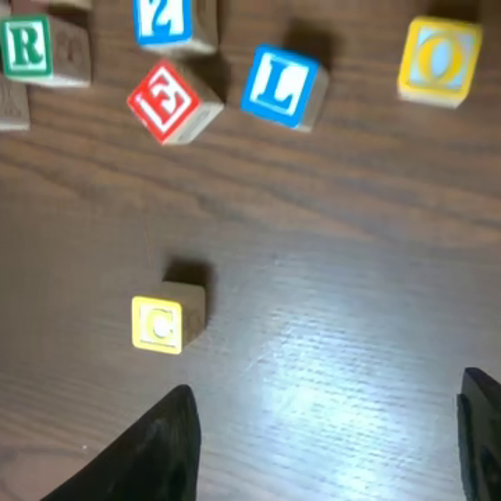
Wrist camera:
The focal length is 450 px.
(1) The cube at <46, 53> - up or down from the gripper's centerline in the wrist image?
A) down
B) up
Solution: B
(2) How far are the gripper fingertips from the wooden block at <176, 105>?
A) 305 millimeters
B) 175 millimeters
Solution: B
(3) The cube at <46, 53>, left of the hand or right of it?
A) right
B) left
Solution: B
(4) How far forward of the tool tip is the cube at <46, 53>, along the tool axis?
A) 176 millimeters
B) 96 millimeters
C) 53 millimeters
D) 29 millimeters
Solution: A
